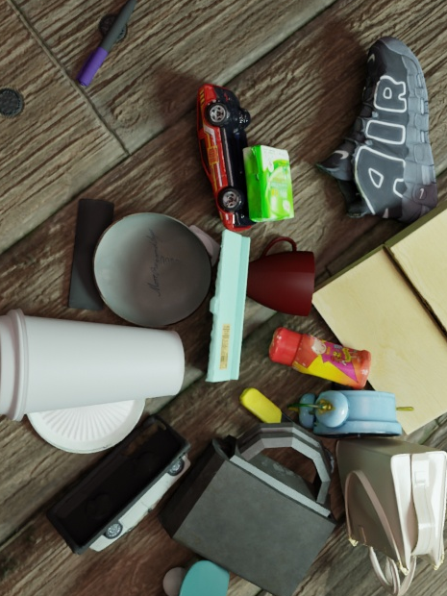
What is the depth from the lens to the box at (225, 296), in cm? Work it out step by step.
Edge pixels: (233, 232), (221, 382)
Physical size parallel to the image plane ≈ 19.1 cm
Size in the image = sqrt((233 - 221)^2 + (382 - 232)^2) = 150 px
Focal length ≈ 880 px
Distance from the camera = focal length * physical size / size in the image = 880 * 19.1 / 150 = 112.1 cm
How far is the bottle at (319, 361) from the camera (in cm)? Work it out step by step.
Edge pixels: (270, 344), (369, 372)
Physical size parallel to the image plane ≈ 13.7 cm
Size in the image = sqrt((369 - 270)^2 + (372 - 344)^2) = 103 px
Distance from the camera = focal length * physical size / size in the image = 880 * 13.7 / 103 = 117.0 cm
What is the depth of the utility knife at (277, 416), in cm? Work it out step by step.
Edge pixels: (240, 394), (333, 467)
Physical size parallel to the image plane ≈ 16.1 cm
Size in the image = sqrt((333 - 240)^2 + (467 - 394)^2) = 118 px
Distance from the camera = focal length * physical size / size in the image = 880 * 16.1 / 118 = 120.1 cm
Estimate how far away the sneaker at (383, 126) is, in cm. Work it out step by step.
Edge pixels: (384, 36), (403, 222)
Physical size parallel to the image plane ≈ 25.2 cm
Size in the image = sqrt((403 - 384)^2 + (222 - 36)^2) = 187 px
Distance from the camera = focal length * physical size / size in the image = 880 * 25.2 / 187 = 118.6 cm
